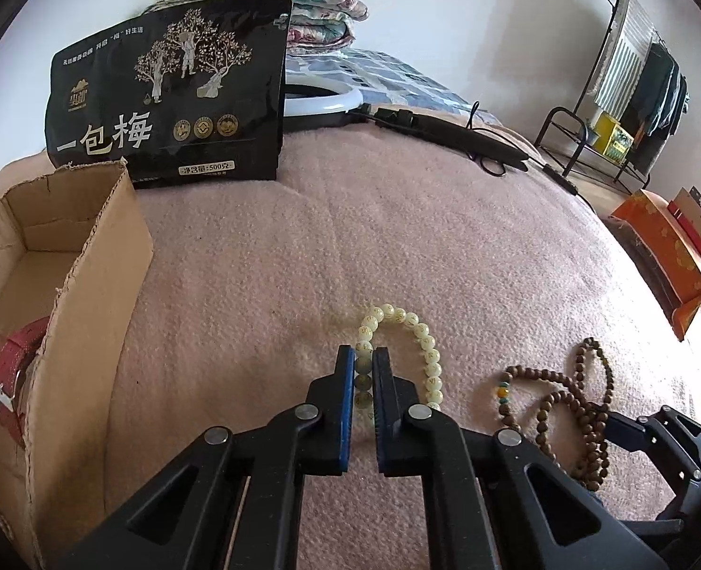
Query: Q: distance between the spot at (362, 157) and the spot at (139, 419)? (Unit: inches) Roughly is fine. Just the number.
Result: 11
Query: Find the distance between the spot at (310, 172) and the camera. (Unit: inches) Roughly is fine. Just the number.
Result: 9
Query: Estimate the camera's range to the spot at (362, 157). (Unit: inches) Roughly is fine. Just the number.
Result: 10
